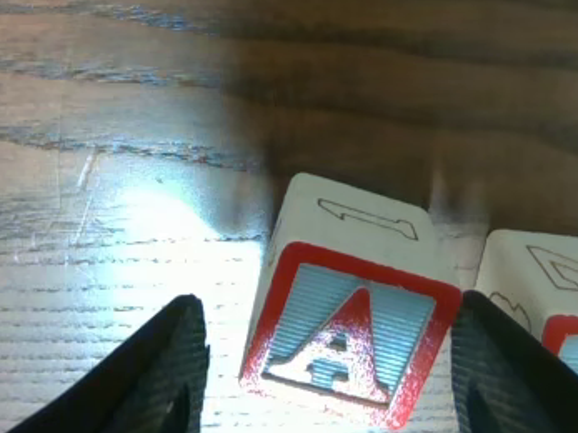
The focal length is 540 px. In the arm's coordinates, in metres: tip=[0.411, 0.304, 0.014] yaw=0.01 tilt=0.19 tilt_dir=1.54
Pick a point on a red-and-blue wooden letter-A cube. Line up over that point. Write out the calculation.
Red-and-blue wooden letter-A cube: pixel (335, 338)
Where the gripper would land: (320, 335)
Offset right in the picture ≈ 0.002 m
Offset up in the picture ≈ 0.005 m
Picture right, in the arm's axes = (cos(yaw), sin(yaw)) = (cos(0.01), sin(0.01)) = (1.000, 0.010)
Picture up, in the arm's axes = (-sin(yaw), cos(yaw)) = (-0.010, 1.000)
Move = offset right · picture right + offset up · picture up = 0.002 · (1.000, 0.010) + 0.005 · (-0.010, 1.000) = (0.002, 0.005) m
New position = tip + move = (0.411, 0.304) + (0.002, 0.005) = (0.413, 0.309) m
Distance to move = √(0.002² + 0.005²) = 0.005 m
Already lined up (within 0.02 m)? 0.005 < 0.02, so yes
